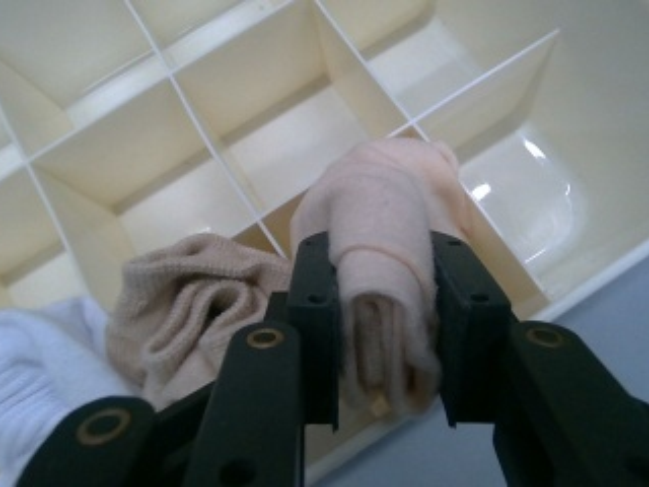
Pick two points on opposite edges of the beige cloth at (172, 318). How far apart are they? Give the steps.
Real size ≈ 4.6 cm
Opposite edges: (126, 376), (234, 241)
Size in pixels = √((234 − 126)² + (376 − 241)²) = 173 px
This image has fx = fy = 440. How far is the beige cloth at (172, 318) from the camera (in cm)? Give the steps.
Distance = focal length × real size / size in pixels = 440 × 4.6 / 173 = 11.7 cm
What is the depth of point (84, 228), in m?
0.156
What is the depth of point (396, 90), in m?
0.192
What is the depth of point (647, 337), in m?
0.161
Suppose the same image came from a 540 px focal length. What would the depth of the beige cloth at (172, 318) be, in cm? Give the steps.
Distance = focal length × real size / size in pixels = 540 × 4.6 / 173 = 14.4 cm
